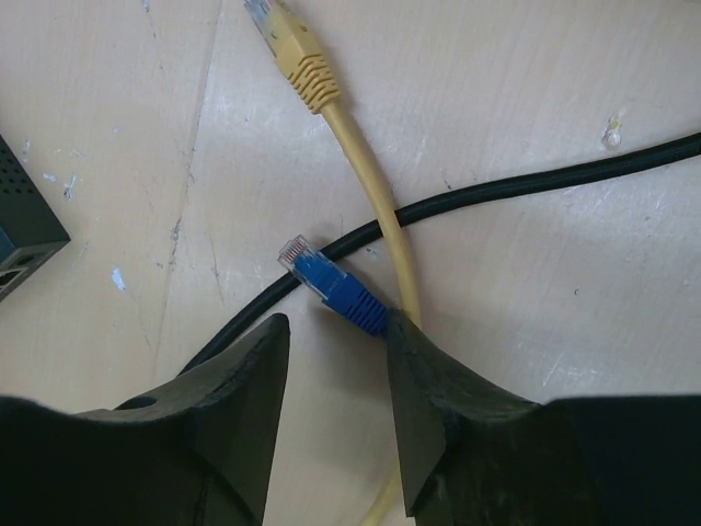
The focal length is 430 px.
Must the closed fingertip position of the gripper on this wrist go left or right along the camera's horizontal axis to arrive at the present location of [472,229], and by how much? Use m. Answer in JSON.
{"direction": "right", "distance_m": 0.046}

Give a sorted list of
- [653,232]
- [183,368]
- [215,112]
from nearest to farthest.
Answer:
[653,232]
[215,112]
[183,368]

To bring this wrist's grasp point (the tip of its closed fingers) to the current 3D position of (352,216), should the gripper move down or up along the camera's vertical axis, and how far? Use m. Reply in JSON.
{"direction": "up", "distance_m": 0.037}

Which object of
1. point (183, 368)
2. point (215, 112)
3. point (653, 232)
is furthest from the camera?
point (183, 368)

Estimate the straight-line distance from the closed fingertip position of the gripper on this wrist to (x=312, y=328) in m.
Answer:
0.02

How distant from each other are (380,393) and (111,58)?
165 mm

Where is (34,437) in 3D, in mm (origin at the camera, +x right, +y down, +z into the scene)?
(-26, 14, 34)

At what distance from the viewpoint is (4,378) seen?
20.6cm

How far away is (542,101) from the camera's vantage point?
13.5 centimetres

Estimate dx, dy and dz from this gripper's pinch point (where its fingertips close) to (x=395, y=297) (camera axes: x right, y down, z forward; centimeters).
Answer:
(2.1, -0.8, 0.8)

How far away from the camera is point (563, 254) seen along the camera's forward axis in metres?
0.14

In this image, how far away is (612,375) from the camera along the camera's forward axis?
0.476ft

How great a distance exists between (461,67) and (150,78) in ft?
0.38

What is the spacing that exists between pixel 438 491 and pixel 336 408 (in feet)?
0.36

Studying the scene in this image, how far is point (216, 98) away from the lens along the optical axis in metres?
0.16

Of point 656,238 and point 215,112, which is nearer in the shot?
point 656,238

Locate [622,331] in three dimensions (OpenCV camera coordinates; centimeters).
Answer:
(8.9, 2.2, 14.2)

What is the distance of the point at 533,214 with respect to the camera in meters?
0.14

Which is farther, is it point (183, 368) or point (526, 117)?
point (183, 368)

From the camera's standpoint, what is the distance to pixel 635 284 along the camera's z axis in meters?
0.14

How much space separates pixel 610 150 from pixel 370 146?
7.6 centimetres

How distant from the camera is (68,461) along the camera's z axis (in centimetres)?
3.8

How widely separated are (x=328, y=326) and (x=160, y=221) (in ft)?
0.26

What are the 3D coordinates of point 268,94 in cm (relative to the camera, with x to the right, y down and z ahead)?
(-3.0, -6.1, 15.4)

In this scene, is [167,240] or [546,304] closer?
[546,304]

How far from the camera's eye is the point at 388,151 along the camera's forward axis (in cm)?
14.8

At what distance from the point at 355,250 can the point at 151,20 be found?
0.373ft
